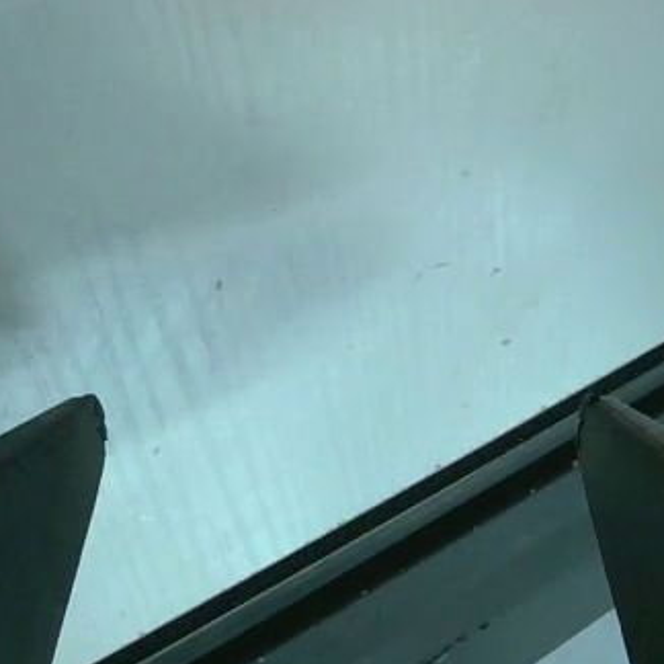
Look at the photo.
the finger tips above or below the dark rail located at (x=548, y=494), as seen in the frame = above
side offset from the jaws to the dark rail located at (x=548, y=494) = 79 mm to the right
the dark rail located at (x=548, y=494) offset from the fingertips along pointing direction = 61 mm
